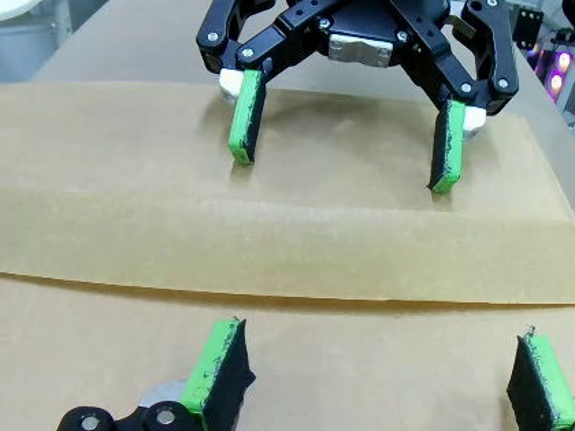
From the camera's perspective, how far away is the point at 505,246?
0.585 feet

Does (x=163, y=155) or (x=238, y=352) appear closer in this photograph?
(x=238, y=352)

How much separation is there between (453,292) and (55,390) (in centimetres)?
13.6

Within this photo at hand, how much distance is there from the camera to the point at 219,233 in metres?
0.180

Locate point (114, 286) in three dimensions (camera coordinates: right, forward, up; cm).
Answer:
(-6.1, 16.4, -2.4)

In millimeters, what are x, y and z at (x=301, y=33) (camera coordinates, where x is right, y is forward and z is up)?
(5, 209, 81)

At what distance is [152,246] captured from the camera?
175 millimetres

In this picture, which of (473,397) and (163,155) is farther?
(163,155)

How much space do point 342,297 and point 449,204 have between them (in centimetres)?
6.7

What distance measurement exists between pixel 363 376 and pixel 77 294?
10.0 cm

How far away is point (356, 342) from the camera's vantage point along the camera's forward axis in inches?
5.90

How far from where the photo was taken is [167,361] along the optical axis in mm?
144

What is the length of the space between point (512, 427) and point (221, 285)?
0.104m

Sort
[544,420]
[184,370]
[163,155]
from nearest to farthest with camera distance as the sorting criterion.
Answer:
[544,420], [184,370], [163,155]

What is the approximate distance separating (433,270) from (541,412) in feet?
0.243

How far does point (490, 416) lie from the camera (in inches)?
5.09

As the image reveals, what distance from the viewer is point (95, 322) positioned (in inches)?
6.04

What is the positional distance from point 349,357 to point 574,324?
0.278 ft

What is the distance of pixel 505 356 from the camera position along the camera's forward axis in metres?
0.145

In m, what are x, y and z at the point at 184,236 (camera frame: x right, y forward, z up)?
(-0.038, 0.179, -0.007)

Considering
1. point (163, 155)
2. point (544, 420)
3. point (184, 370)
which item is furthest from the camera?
point (163, 155)

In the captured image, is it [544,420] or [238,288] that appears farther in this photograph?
[238,288]

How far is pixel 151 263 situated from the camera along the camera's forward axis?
0.170 metres
